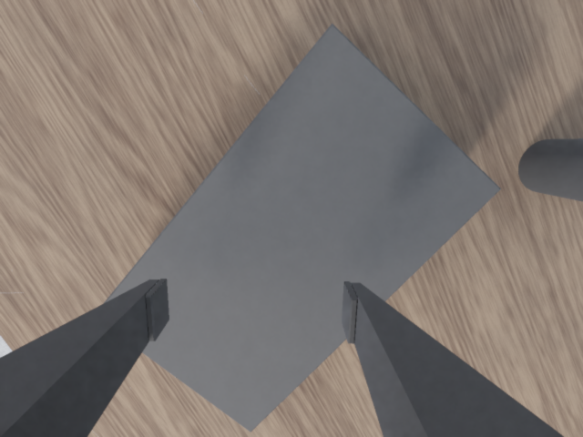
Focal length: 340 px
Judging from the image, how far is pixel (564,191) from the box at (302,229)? 0.121m
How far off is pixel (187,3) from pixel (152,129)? 0.064m
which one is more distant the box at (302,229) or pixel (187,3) pixel (187,3)
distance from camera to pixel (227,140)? 0.180m
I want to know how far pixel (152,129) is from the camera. 0.180m
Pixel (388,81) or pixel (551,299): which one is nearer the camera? pixel (388,81)
